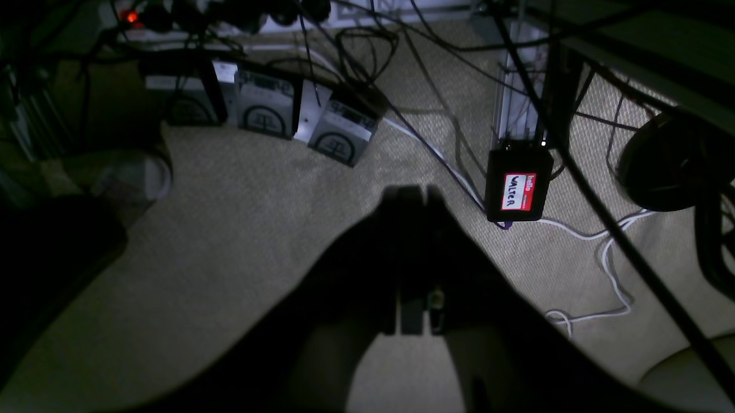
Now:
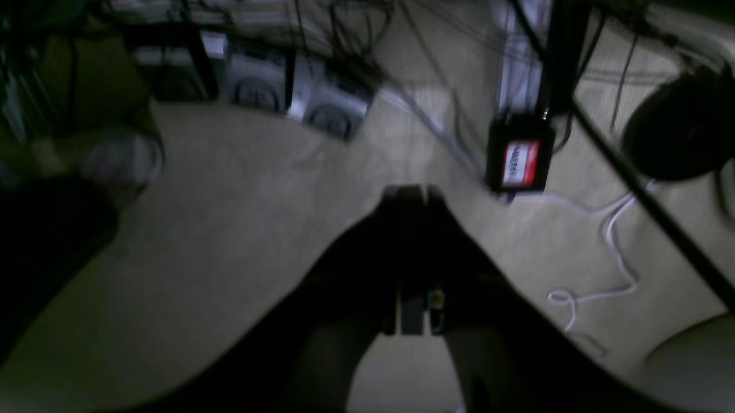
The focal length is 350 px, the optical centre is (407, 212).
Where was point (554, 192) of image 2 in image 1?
[552, 216]
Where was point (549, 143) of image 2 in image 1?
[548, 169]
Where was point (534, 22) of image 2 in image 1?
[533, 56]
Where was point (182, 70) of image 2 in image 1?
[194, 95]
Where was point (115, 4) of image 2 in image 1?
[129, 34]
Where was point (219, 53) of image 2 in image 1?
[230, 81]
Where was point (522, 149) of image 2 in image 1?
[521, 174]
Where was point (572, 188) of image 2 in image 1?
[568, 213]
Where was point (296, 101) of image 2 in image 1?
[303, 126]
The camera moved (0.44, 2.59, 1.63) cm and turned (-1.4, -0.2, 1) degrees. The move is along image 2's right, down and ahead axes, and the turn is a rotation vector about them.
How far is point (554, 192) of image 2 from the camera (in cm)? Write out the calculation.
In image 1: (552, 216)
Lens distortion: small
With the camera's turn undone = (552, 216) rotated by (1.4, 0.2, -1) degrees = (553, 205)
Parallax in y = 205 − 192 = 13 px
Pixels from centre = 205 − 212 = -7 px
Depth = (focal length × move down − pixels from centre × move ahead) ÷ parallax = (350 × 2.59 − (-7) × 1.63) ÷ 13 = (906.5 − (-11.41)) ÷ 13 = 917.91 ÷ 13 = 70.6 cm
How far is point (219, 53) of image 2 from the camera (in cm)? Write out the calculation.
In image 1: (230, 81)
Lens distortion: small
With the camera's turn undone = (230, 81) rotated by (1.4, 0.2, -1) degrees = (228, 75)
Parallax in y = 75 − 53 = 22 px
Pixels from centre = 75 − 212 = -137 px
Depth = (focal length × move down − pixels from centre × move ahead) ÷ parallax = (350 × 2.59 − (-137) × 1.63) ÷ 22 = (906.5 − (-223.31)) ÷ 22 = 1129.81 ÷ 22 = 51.4 cm
